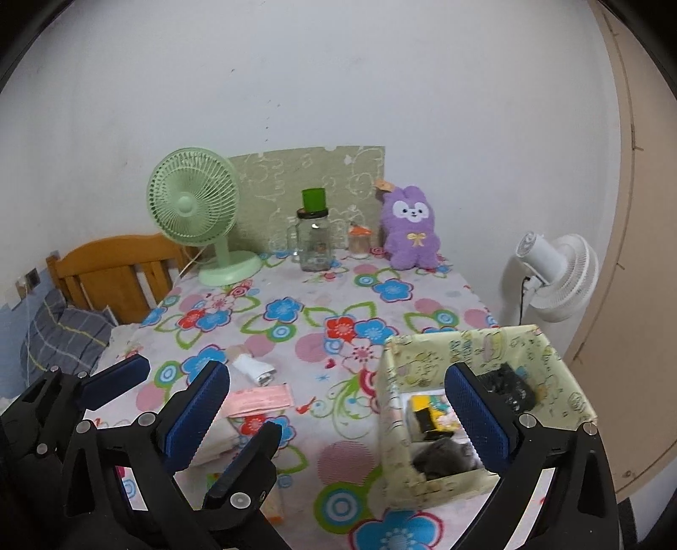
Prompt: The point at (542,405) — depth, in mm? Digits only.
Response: 201

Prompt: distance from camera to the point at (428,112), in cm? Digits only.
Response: 53.8

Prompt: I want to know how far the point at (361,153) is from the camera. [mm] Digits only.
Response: 602

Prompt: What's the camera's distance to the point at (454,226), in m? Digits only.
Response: 0.697

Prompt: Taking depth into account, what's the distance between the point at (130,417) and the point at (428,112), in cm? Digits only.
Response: 88.7

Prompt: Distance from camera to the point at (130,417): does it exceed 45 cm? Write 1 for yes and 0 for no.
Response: 0

